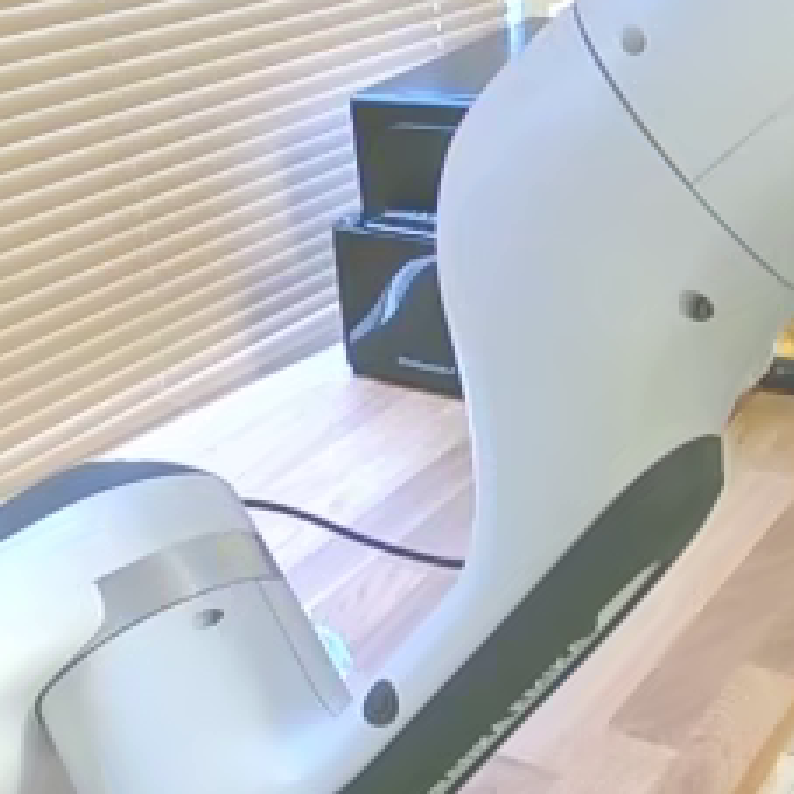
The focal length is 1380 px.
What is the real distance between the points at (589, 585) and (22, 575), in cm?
19.4
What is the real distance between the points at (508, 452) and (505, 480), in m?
0.008
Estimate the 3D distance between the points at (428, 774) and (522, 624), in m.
0.062
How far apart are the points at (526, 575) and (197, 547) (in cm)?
13.8
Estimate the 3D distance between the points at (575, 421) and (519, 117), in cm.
8.1
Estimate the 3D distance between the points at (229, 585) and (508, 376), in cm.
15.0
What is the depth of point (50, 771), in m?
0.486
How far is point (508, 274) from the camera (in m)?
0.365
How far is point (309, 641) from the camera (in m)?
0.480
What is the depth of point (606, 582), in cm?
38.5
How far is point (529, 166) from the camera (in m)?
0.357
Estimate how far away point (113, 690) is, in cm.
44.9
